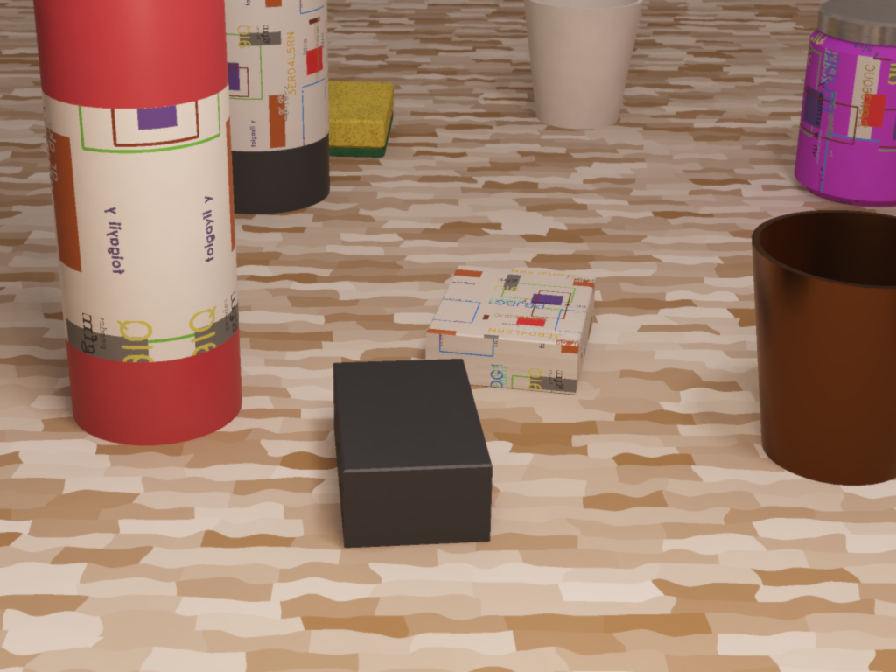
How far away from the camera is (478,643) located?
1.750 feet

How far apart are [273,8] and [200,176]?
0.934 ft

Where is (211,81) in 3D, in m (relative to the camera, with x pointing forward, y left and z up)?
(0.615, 0.095, 0.103)

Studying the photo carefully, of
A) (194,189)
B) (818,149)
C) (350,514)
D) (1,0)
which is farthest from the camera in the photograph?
(1,0)

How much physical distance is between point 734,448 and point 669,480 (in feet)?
0.143

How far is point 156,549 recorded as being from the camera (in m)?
0.585

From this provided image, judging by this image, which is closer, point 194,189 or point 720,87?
point 194,189

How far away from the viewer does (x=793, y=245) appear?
2.181ft

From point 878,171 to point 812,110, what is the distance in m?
0.056

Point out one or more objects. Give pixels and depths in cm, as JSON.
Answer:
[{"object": "box", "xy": [515, 327], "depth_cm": 71.7}]

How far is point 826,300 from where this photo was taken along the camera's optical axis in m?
0.597

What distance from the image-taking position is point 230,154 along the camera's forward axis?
0.646 m

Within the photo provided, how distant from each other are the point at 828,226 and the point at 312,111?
36.6cm

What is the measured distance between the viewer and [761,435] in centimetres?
66.5

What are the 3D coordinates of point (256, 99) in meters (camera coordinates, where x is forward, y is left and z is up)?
(0.899, 0.113, 0.140)

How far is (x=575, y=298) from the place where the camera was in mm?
749

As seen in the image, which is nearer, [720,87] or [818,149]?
[818,149]

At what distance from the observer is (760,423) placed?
0.664 meters
